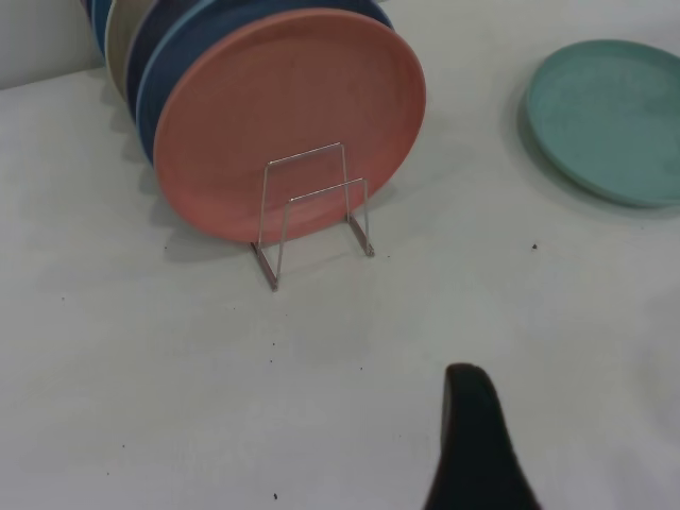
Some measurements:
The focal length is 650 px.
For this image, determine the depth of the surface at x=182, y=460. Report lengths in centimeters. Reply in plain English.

Looking through the camera, the surface at x=182, y=460 is about 43.6cm away.

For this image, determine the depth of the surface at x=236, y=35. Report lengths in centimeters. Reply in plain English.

Looking through the camera, the surface at x=236, y=35 is about 37.1cm away.

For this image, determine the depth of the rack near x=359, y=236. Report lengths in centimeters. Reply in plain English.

Looking through the camera, the rack near x=359, y=236 is about 53.8cm away.

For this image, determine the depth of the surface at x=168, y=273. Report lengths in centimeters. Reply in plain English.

Looking through the camera, the surface at x=168, y=273 is about 51.0cm away.

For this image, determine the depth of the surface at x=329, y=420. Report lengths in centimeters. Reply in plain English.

Looking through the camera, the surface at x=329, y=420 is about 45.6cm away.

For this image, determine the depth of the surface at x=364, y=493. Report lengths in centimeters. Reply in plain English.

Looking through the camera, the surface at x=364, y=493 is about 43.2cm away.

